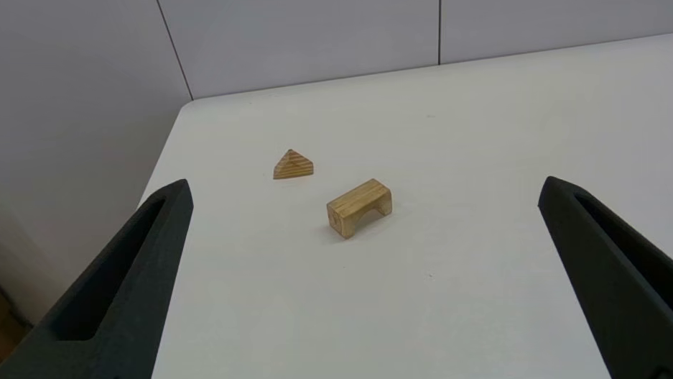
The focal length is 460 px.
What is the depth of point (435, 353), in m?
0.354
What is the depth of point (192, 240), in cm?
48.2
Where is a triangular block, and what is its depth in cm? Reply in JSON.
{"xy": [292, 164], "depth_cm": 54.7}
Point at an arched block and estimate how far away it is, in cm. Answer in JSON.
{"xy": [358, 207], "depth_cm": 44.8}
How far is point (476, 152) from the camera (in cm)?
54.2
